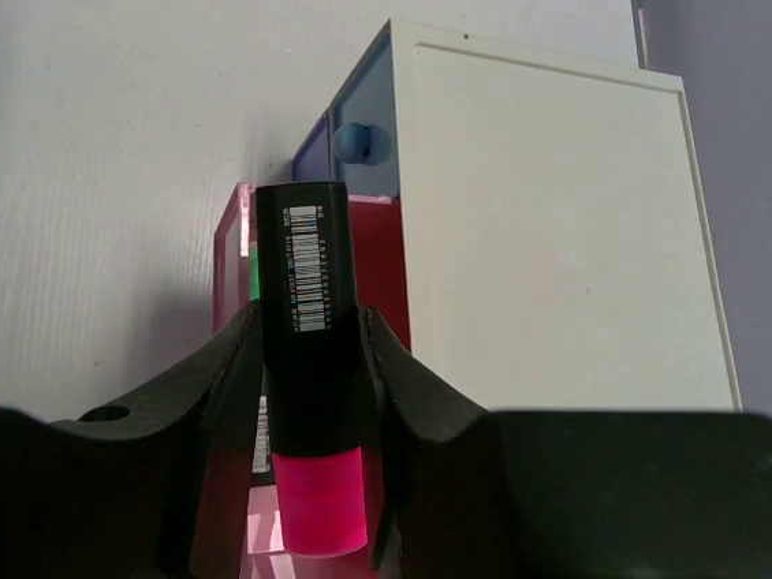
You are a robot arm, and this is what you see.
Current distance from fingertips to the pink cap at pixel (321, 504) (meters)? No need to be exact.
0.05

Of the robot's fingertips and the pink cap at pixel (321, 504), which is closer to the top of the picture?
the robot's fingertips

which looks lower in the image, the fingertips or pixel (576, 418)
pixel (576, 418)

